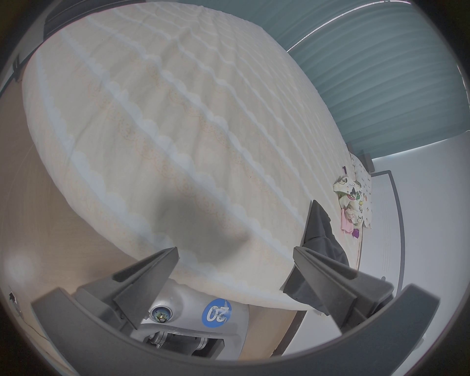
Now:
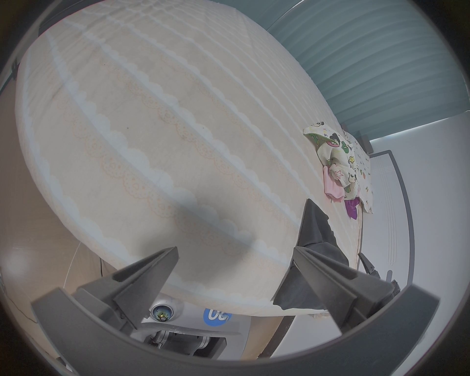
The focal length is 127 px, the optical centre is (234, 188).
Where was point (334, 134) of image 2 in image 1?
[353, 189]
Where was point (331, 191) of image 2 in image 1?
[345, 227]
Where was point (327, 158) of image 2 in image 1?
[346, 205]
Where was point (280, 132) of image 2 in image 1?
[326, 201]
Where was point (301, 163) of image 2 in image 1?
[333, 217]
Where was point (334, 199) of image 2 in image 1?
[346, 232]
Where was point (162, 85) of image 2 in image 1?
[290, 199]
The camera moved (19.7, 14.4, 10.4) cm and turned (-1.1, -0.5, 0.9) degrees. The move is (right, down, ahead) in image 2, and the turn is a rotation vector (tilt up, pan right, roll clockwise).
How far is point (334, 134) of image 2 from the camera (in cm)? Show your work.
Match in image 1: (353, 189)
Lens distortion: too large to triangulate
Estimated depth ≈ 28.9 cm
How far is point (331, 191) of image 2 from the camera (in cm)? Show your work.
Match in image 1: (345, 227)
Lens distortion: too large to triangulate
Estimated depth ≈ 31.9 cm
